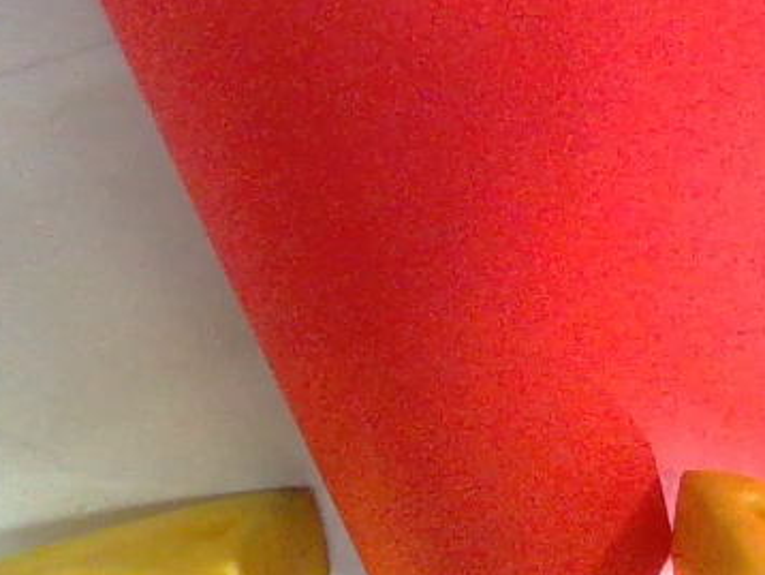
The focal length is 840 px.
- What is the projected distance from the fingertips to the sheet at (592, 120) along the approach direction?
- 0.7 cm.
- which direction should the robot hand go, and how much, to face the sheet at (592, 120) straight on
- Right by 1.1 cm / up by 4.4 cm.
